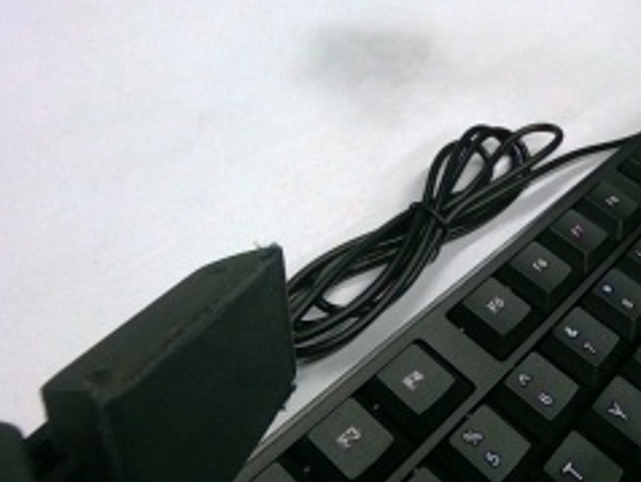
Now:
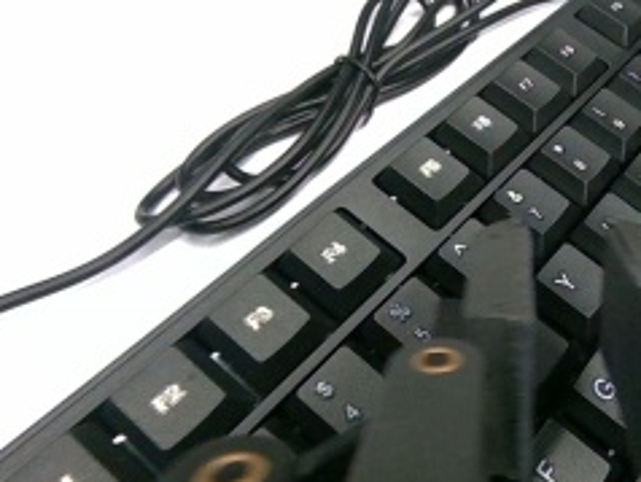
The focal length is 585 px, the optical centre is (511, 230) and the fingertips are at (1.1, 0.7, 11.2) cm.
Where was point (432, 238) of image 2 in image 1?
[498, 369]
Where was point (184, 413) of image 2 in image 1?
out of view
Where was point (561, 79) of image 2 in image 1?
[608, 226]
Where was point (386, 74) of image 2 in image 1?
[454, 217]
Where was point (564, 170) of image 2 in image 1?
[613, 308]
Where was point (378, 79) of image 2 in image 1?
[447, 222]
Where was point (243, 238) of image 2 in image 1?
[328, 363]
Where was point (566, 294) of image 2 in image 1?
[619, 424]
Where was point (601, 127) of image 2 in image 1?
out of view
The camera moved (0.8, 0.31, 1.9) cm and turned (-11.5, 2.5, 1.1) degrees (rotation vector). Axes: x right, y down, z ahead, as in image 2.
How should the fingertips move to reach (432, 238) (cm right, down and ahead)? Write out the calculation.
In image 1: (498, 369)
Lens distortion: small
With the camera's turn undone = (498, 369) rotated by (11.5, -2.5, -1.1) degrees = (475, 250)
Shift in x = 475 - 432 = 43 px
Pixels from centre = 475 - 511 = -36 px
Depth = (focal length * move right - pixels from centre * move ahead) / shift = (585 * 0.8 - (-36) * 1.9) / 43 = (468 - (-68.4)) / 43 = 536.4 / 43 = 12.5 cm
Right of the camera = (x - centre x) * depth / focal length = (432 - 511) * 12.5 / 585 = -1.7 cm
Down from the camera = (y - centre y) * depth / focal length = (238 - 230) * 12.5 / 585 = 0.2 cm
From the fingertips = (right, down, depth) - fingertips = (-1.7, 0.2, 12.5) - (1.1, 0.7, 11.2) = (-2.8, -0.5, 1.3) cm
Between the fingers? maybe
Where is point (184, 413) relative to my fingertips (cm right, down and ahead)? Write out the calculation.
In image 1: out of view, so can't triangulate
Depth by eye ≈ 9.6 cm
Right of the camera = (x - centre x) * depth / focal length = (184 - 511) * 9.6 / 585 = -5.4 cm
Down from the camera = (y - centre y) * depth / focal length = (413 - 230) * 9.6 / 585 = 3.0 cm
From the fingertips = (right, down, depth) - fingertips = (-5.4, 3.0, 9.6) - (1.1, 0.7, 11.2) = (-6.5, 2.3, -1.6) cm
Between the fingers? no
